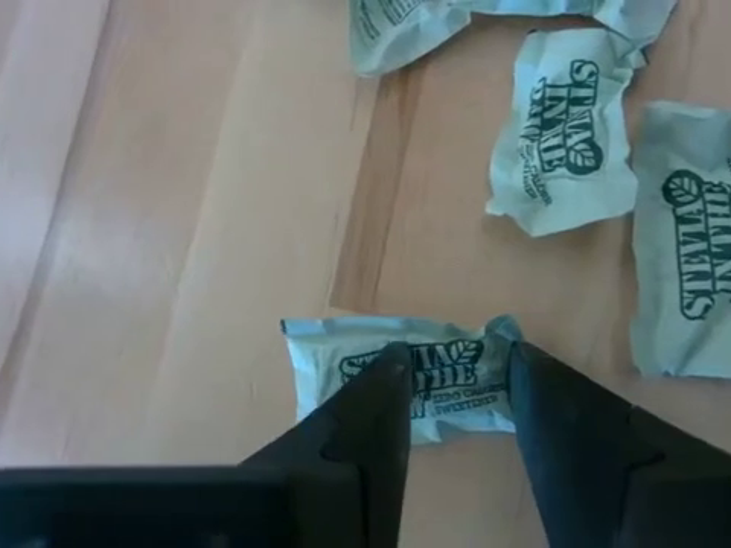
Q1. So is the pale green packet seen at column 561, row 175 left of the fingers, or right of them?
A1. From what I can see, right.

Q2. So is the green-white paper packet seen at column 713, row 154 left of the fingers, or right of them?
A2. From what I can see, right.

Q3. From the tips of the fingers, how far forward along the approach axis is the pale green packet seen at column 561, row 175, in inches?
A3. Something like 0.4 inches.

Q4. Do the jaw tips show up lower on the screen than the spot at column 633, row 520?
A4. No.

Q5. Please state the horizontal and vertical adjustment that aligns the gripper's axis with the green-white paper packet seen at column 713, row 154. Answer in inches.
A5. Go 2.0 inches to the right and 1.8 inches up.

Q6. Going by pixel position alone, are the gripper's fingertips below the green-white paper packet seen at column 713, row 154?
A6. Yes.

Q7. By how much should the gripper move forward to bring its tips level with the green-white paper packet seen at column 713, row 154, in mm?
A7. That'd be 9 millimetres.

